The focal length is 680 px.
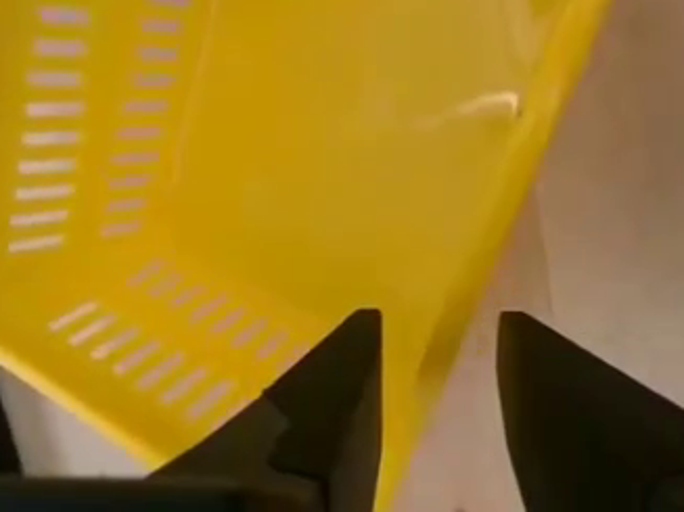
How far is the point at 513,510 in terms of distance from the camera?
173mm

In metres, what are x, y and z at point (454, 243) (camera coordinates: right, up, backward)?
(0.027, 0.003, -0.161)

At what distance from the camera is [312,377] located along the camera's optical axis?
81 millimetres

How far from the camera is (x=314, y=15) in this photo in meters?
0.162

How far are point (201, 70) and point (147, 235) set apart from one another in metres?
0.049

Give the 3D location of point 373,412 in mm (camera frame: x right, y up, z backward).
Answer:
(4, -20, -86)

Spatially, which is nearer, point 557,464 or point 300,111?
point 557,464

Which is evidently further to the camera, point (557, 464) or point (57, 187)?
point (57, 187)

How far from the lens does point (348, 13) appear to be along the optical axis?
0.158 m

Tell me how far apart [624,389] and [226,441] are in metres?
0.043

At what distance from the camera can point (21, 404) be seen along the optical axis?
0.253 m

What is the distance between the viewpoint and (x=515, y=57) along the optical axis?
0.143 m

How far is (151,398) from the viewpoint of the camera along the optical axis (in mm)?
164

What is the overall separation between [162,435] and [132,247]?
58mm

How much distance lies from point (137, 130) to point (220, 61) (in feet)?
0.092

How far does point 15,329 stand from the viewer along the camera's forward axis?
16.9 centimetres

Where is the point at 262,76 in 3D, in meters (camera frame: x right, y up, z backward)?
(-0.020, 0.046, -0.173)

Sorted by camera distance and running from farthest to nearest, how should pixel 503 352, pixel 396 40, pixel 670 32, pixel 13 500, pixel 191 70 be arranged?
1. pixel 191 70
2. pixel 396 40
3. pixel 670 32
4. pixel 503 352
5. pixel 13 500

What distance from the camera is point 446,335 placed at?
11.0cm

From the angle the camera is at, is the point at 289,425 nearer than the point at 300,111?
Yes

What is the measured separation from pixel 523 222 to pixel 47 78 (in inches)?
4.36

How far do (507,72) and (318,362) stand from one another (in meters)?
0.088

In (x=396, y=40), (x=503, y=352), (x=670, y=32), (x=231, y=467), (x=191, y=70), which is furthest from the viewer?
(x=191, y=70)
